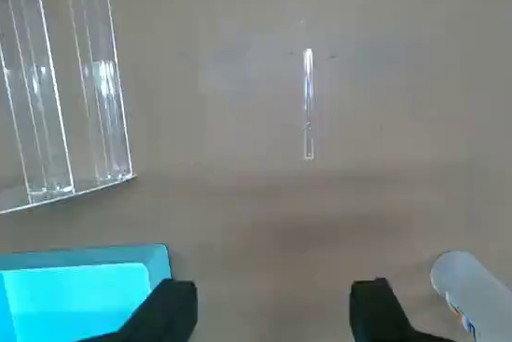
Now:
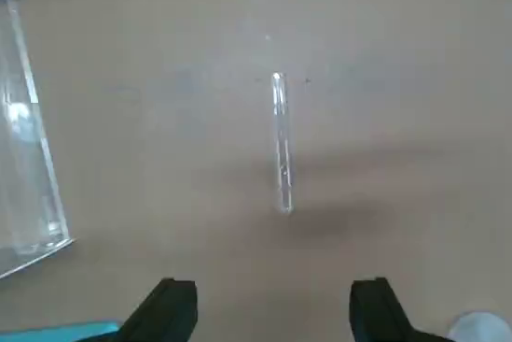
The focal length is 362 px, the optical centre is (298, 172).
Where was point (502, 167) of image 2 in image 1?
[479, 133]
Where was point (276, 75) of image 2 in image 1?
[307, 51]
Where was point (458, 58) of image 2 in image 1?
[449, 45]
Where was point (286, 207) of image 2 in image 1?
[308, 157]
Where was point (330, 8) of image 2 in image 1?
[352, 1]
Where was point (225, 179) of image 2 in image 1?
[261, 131]
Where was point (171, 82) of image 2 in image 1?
[224, 52]
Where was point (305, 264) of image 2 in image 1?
[320, 203]
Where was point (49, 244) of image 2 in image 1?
[119, 175]
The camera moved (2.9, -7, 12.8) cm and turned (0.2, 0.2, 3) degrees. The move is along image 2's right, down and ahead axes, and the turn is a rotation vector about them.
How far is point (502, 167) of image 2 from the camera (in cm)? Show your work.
Match in image 1: (479, 133)
Lens distortion: small
With the camera's turn undone = (479, 133) rotated by (-0.2, -0.2, -3) degrees = (475, 125)
Shift in y = 125 - 167 = -42 px
Pixels from centre = 125 - 172 = -47 px
Depth = (focal length · move down - pixels from centre · move ahead) / shift = (362 · (-7) - (-47) · 12.8) / (-42) = (-2534 - (-601.6)) / (-42) = -1932.4 / (-42) = 46.0 cm
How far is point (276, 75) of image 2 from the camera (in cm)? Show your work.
Match in image 1: (307, 51)
Lens distortion: small
With the camera's turn undone = (307, 51) rotated by (-0.2, -0.2, -3) degrees = (299, 52)
Shift in x = 299 - 276 = 23 px
Pixels from centre = 299 - 298 = 1 px
Depth = (focal length · move right - pixels from centre · move ahead) / shift = (362 · 2.9 - 1 · 12.8) / 23 = (1049.8 - 12.8) / 23 = 1037 / 23 = 45.1 cm
